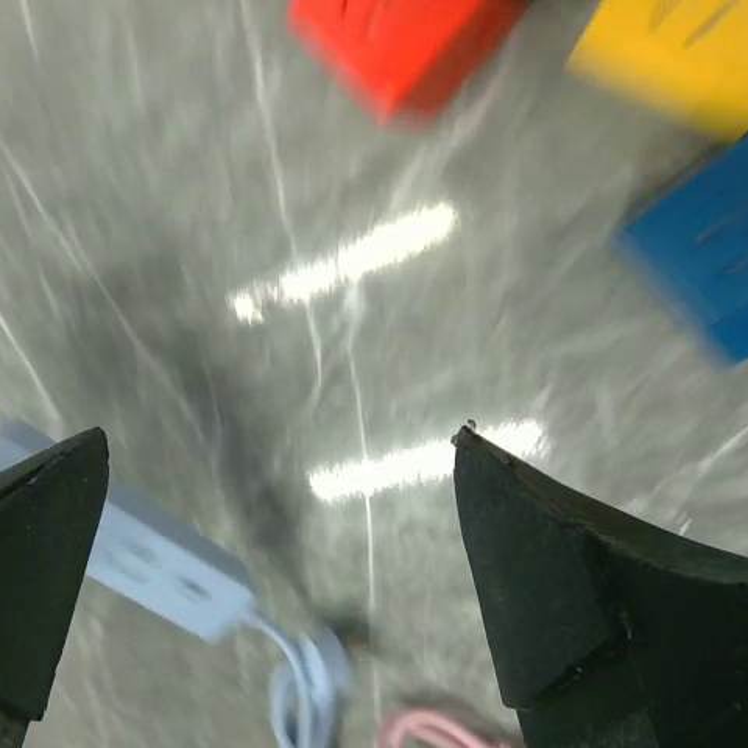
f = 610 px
Question: True or false: from the camera, it is false that the yellow cube @ (700, 58) is left of the red block @ (405, 53)?
Answer: True.

Question: In a frame centered on the yellow cube @ (700, 58) with image x pointing right, is the x coordinate of the red block @ (405, 53) positive or negative?
Answer: Negative.

